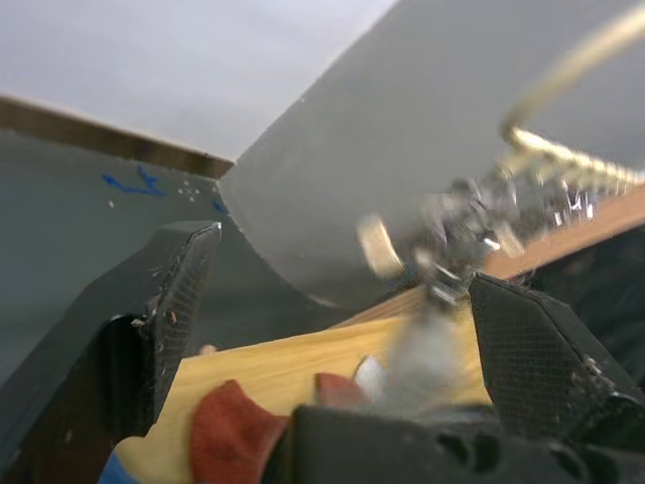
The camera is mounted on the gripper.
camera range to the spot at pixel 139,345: 62 mm.
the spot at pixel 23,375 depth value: 64 mm.
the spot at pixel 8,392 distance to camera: 63 mm.
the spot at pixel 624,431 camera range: 62 mm.
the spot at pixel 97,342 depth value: 60 mm.
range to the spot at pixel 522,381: 80 mm.
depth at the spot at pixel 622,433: 62 mm.
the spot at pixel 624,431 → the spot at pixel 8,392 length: 99 mm.
